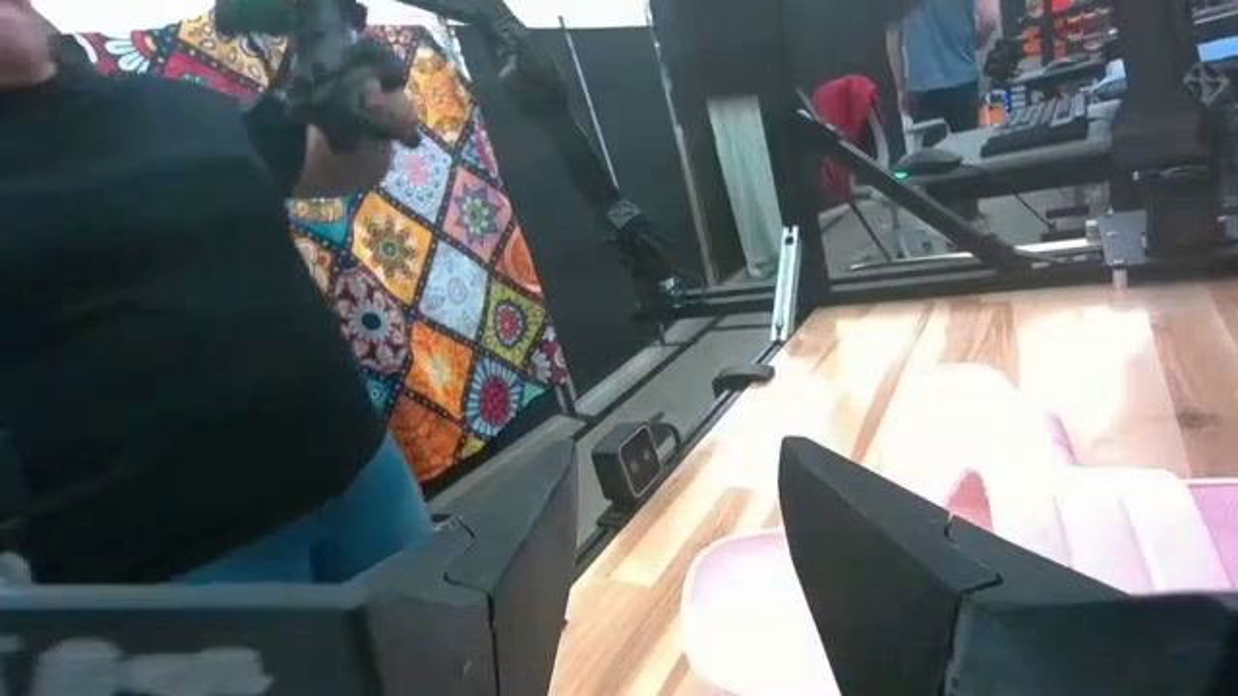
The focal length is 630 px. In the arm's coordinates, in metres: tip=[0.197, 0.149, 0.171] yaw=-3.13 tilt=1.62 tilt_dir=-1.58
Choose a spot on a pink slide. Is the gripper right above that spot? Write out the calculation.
Pink slide: at (1136, 524)
Spot straight below the gripper: below the image
Error right in the image ≈ 0.148 m
Error up in the image ≈ 0.089 m
Image right, in the arm's axes = (cos(yaw), sin(yaw)) = (cos(-3.13), sin(-3.13)) = (-1.000, -0.012)
Image up, in the arm's axes = (-sin(yaw), cos(yaw)) = (0.012, -1.000)
Move = error right * image right + error up * image up = 0.148 * (-1.000, -0.012) + 0.089 * (0.012, -1.000) = (-0.147, -0.091) m
Target = tip + move = (0.197, 0.149) + (-0.147, -0.091) = (0.050, 0.058) m
Length of the move = sqrt((-0.147)^2 + (-0.091)^2) = 0.173 m
Lined up (within 0.02 m)? 0.173 >= 0.02, so no
